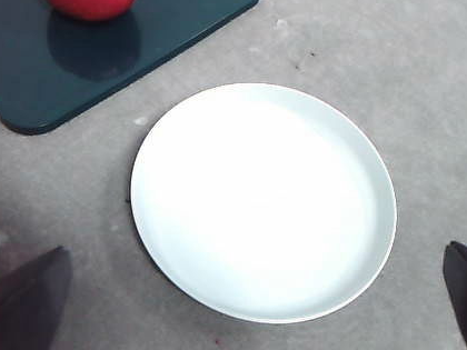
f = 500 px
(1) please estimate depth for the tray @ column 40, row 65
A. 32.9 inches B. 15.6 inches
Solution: B
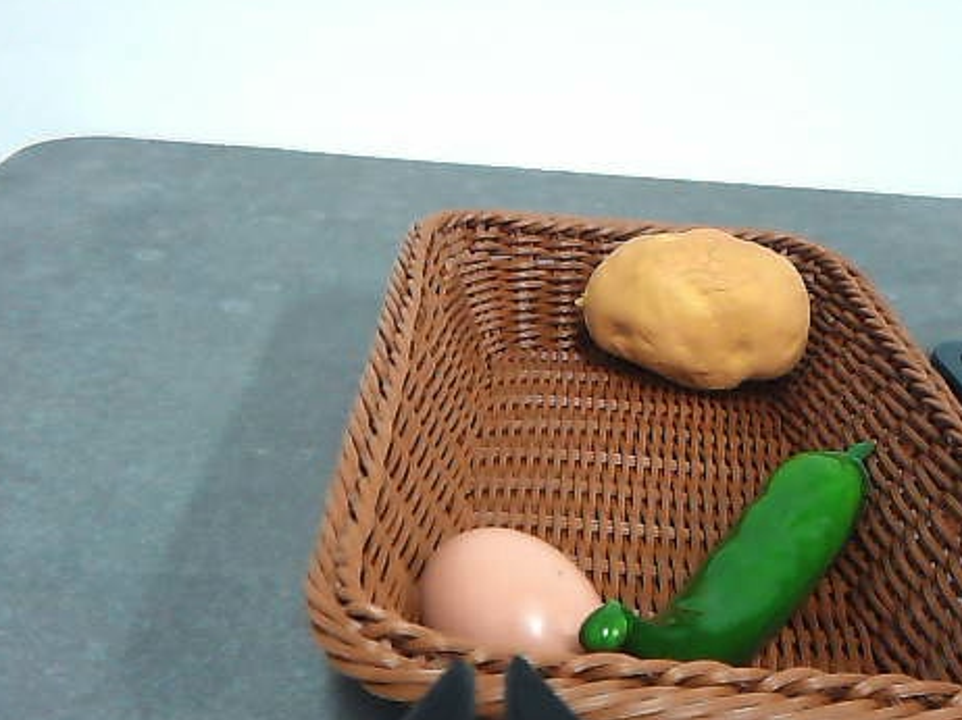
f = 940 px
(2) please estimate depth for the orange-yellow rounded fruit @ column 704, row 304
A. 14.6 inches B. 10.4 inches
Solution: A
